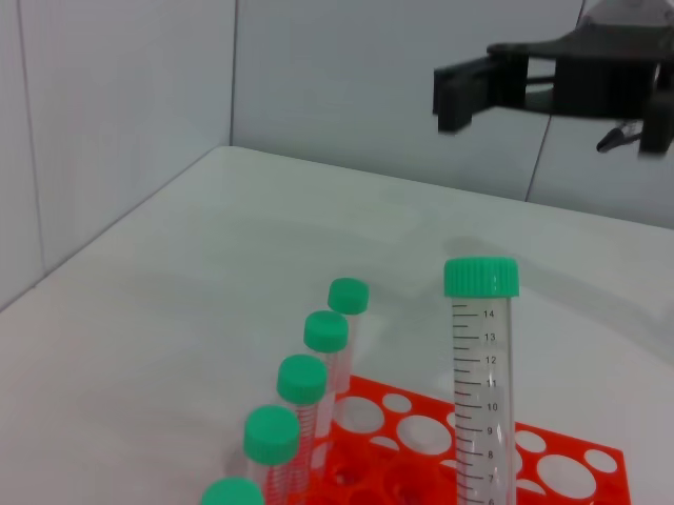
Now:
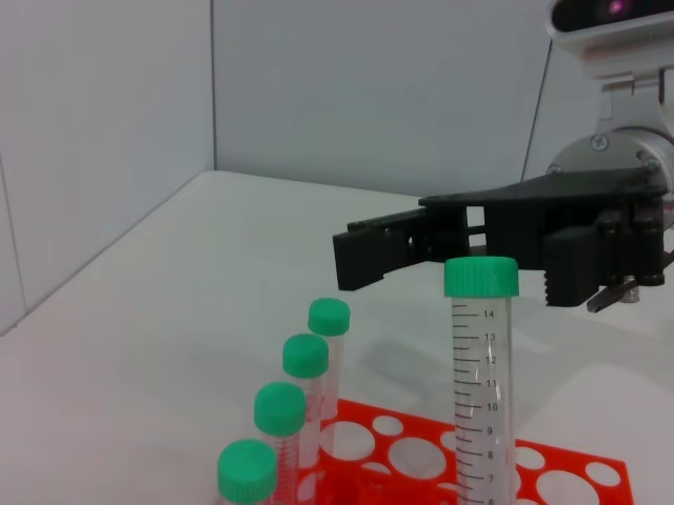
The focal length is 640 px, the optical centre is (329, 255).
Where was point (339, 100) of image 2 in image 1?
[358, 82]
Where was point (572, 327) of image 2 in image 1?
[575, 320]
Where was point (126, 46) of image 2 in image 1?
[154, 17]
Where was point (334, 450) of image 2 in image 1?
[344, 423]
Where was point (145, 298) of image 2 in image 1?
[162, 267]
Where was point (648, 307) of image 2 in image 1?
[650, 305]
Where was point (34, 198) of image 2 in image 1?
[59, 162]
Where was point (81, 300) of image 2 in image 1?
[99, 265]
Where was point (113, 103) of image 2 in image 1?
[138, 73]
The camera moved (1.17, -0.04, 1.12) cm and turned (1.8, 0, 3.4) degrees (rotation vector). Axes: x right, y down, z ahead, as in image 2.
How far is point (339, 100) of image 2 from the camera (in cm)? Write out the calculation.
Match in image 1: (358, 82)
Lens distortion: small
Without the rotation = (358, 82) rotated by (-1.8, 0, -3.4) degrees = (348, 102)
Parallax in x = 348 - 339 = 9 px, too small to triangulate
Depth ≈ 76.7 cm
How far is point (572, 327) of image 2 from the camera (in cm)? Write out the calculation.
Match in image 1: (575, 320)
Lens distortion: small
Without the rotation = (575, 320) rotated by (-1.8, 0, -3.4) degrees = (580, 326)
Parallax in x = 580 - 572 = 8 px, too small to triangulate
Depth ≈ 54.5 cm
